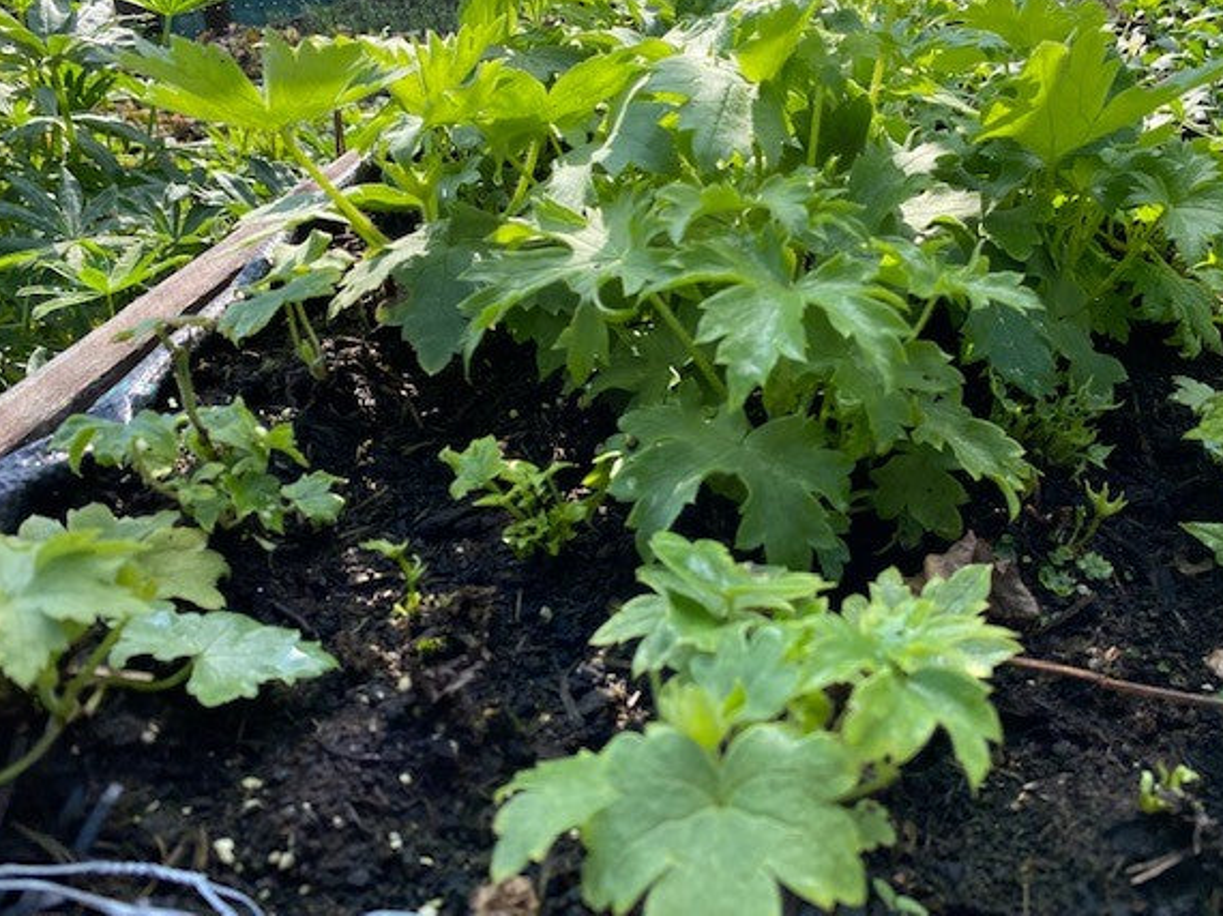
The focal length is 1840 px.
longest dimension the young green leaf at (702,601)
About 8.4 cm
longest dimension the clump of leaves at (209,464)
About 12.5 cm
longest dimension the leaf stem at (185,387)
About 6.1 cm
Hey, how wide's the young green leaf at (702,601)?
About 5.8 cm
